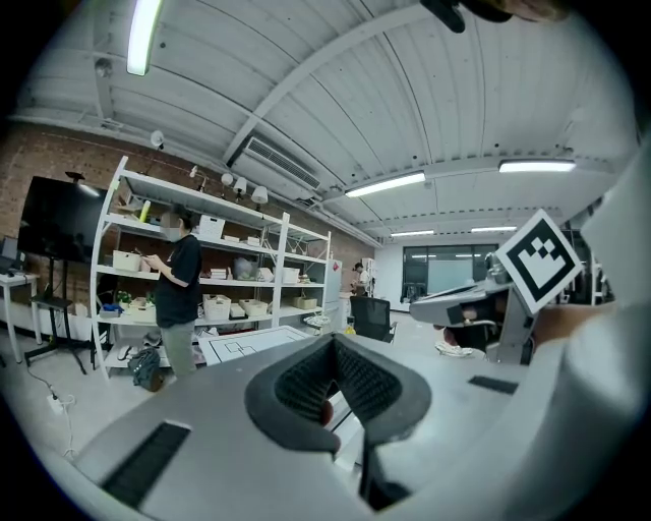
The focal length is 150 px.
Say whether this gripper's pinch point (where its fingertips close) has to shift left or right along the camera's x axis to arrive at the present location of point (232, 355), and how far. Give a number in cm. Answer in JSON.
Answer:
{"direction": "left", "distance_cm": 43.1}

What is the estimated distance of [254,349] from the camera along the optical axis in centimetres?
65.1

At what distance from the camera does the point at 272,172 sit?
77.91 inches

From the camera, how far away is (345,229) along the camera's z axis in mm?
4132

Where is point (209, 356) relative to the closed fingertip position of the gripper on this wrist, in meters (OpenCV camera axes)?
(-0.511, 0.355, 0.382)

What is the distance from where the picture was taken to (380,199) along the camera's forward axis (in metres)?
3.121

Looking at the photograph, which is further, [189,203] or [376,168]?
[376,168]

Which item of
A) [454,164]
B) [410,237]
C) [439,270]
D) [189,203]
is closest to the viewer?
[189,203]

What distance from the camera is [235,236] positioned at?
2.112 meters

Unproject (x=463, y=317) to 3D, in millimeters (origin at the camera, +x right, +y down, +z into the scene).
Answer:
(147, 63, 130)

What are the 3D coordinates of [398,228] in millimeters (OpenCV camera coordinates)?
(2295, -1043, 4742)

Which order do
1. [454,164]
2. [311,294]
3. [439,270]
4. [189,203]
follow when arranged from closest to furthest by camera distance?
1. [189,203]
2. [454,164]
3. [311,294]
4. [439,270]

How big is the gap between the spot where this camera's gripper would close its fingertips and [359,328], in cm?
194.3

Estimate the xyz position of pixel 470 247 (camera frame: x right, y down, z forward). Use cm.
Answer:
(504.8, -44.3, 431.4)

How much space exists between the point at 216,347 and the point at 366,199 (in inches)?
134.92

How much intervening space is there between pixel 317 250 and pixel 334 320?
1560 millimetres

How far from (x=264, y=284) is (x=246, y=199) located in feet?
4.719

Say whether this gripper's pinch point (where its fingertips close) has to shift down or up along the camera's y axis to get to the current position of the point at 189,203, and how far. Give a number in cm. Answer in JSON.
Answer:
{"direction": "up", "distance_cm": 71.8}

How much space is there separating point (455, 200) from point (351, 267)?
10.575ft

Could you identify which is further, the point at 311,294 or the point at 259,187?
the point at 311,294

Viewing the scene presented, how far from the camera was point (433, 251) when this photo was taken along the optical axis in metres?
5.029

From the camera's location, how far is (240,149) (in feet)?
5.719

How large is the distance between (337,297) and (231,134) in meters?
3.301

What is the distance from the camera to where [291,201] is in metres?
2.795

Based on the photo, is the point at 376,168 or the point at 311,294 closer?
the point at 376,168

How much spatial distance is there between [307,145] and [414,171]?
57.99 inches

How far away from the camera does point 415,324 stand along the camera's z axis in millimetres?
3940
